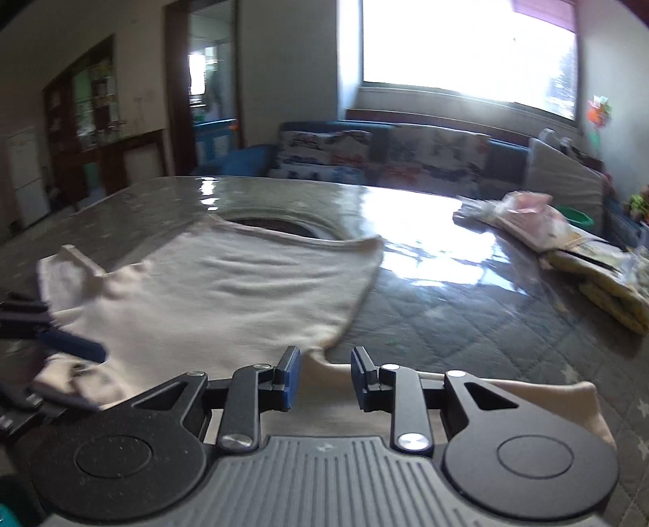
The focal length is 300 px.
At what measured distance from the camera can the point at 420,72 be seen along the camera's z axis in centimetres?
207.5

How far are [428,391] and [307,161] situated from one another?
1.88m

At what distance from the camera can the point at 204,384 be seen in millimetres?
87

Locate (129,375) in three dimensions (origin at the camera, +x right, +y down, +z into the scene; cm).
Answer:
(-15.2, 7.4, 19.1)

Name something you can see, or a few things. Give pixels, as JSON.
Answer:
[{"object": "sleeve", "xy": [527, 395]}]

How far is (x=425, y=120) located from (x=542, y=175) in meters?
0.95

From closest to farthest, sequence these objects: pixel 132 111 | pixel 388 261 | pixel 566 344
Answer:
pixel 566 344
pixel 388 261
pixel 132 111

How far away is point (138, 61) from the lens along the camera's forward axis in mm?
1929

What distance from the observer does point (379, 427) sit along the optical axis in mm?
164

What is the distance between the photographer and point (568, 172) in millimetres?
1300

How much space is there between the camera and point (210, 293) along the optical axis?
0.958 feet

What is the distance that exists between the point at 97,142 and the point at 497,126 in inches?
146.61

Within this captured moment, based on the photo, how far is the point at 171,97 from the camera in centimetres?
211.1

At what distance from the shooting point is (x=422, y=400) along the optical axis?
0.07 meters

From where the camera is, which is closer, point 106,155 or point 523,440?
point 523,440

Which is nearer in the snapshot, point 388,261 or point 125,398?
point 125,398

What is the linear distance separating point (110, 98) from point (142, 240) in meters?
3.56

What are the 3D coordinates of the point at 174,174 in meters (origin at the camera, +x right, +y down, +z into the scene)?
(-1.458, -1.034, 2.536)
